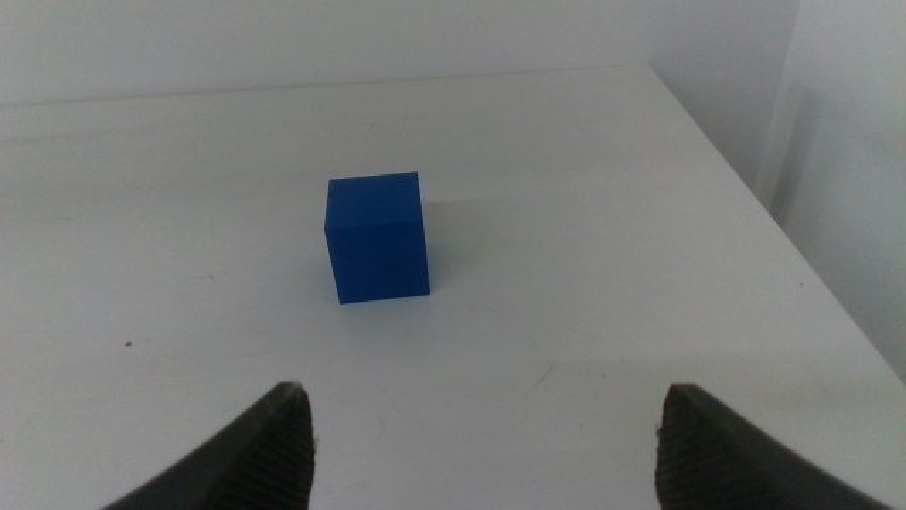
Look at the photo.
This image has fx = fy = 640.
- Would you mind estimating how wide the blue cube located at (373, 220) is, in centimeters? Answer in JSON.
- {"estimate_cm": 5.0}
